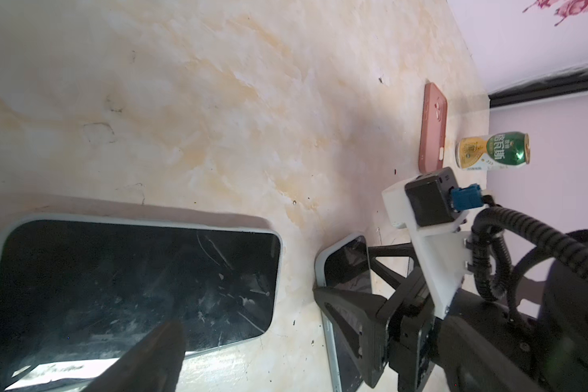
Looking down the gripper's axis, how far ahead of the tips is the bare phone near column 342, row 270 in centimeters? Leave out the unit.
13.8
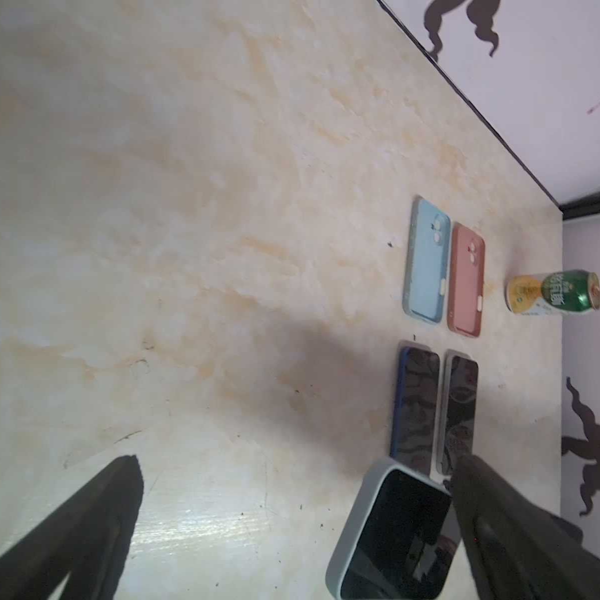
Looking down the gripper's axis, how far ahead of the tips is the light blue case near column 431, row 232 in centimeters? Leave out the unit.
38.4
